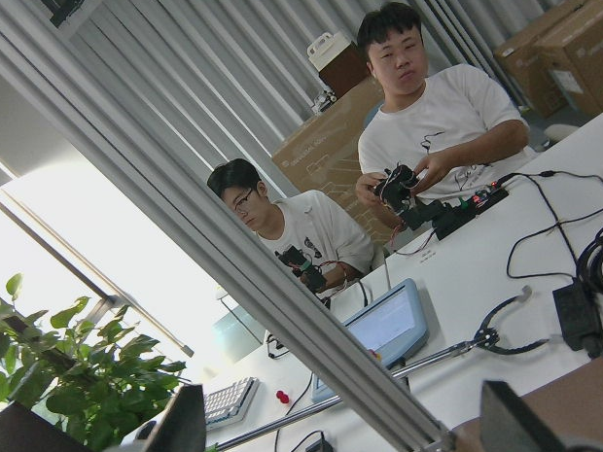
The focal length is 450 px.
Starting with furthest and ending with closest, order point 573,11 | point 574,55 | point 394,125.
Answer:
point 573,11 > point 574,55 > point 394,125

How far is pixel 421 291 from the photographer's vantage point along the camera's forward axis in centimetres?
102.3

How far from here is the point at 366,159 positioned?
5.054ft

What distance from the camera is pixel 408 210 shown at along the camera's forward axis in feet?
3.80

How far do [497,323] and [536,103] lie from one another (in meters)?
2.58

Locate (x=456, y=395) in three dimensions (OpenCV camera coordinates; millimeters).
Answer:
(252, 275, 730)

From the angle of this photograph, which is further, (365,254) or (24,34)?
(365,254)

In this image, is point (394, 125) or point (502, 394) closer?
point (502, 394)

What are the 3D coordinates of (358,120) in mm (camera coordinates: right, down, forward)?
(359, -669, 2856)

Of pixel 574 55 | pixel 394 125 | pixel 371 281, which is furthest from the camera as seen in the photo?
pixel 574 55

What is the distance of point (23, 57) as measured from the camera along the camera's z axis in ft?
1.33

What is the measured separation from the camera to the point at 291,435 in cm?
94.9

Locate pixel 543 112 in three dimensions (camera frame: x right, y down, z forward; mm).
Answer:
(1557, -733, 2895)

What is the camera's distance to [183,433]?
120 millimetres

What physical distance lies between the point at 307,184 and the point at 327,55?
31.75 inches

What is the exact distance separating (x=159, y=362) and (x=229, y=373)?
180.8cm

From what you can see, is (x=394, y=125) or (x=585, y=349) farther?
(x=394, y=125)

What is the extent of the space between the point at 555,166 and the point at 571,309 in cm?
48.0

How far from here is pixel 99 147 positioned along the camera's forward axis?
1.405ft

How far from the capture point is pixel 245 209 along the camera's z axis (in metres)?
1.50

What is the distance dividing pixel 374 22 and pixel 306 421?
112.7cm

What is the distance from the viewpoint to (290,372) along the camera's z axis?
115.6 centimetres

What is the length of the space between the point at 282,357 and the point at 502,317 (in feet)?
2.13
